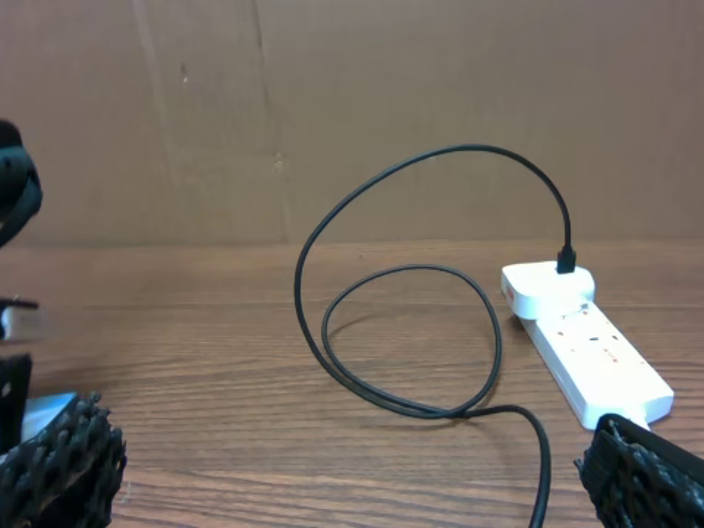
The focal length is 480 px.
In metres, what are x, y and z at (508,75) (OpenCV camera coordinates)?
(0.175, -0.211, 0.528)

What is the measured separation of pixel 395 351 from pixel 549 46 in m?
0.370

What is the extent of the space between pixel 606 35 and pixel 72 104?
0.639 m

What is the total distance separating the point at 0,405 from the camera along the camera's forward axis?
0.964 ft

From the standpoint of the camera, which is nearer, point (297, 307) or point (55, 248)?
point (297, 307)

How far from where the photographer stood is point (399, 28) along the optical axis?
1.708 feet

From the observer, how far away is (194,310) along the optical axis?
0.508 m

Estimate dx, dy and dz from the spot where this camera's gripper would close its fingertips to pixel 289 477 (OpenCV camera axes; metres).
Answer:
(-0.042, 0.103, 0.212)

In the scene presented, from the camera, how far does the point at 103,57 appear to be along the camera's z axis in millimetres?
577

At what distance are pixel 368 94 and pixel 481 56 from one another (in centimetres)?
13.2

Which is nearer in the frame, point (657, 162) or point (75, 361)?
point (75, 361)

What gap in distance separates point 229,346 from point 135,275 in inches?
8.97

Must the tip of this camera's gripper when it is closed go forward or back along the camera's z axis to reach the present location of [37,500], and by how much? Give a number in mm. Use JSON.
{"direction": "back", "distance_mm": 25}

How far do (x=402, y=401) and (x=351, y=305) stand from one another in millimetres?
153

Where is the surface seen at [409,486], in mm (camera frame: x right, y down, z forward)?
(36, 138, 295)

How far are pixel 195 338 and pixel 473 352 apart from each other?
0.853 ft

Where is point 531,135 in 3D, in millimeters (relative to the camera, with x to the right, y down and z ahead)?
(211, -151, 553)

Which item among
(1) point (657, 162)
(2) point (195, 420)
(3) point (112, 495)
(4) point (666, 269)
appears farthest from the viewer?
(1) point (657, 162)

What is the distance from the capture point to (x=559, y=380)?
36.1cm

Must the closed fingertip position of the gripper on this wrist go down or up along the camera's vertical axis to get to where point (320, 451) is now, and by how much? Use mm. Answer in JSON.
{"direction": "down", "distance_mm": 93}

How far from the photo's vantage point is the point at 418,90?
547mm

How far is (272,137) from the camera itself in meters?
0.594

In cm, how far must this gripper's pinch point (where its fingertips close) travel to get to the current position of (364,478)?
23.2

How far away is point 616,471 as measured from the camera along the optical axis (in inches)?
3.36

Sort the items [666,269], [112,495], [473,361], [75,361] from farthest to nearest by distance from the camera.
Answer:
[666,269]
[75,361]
[473,361]
[112,495]

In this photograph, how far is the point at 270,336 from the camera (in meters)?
0.454
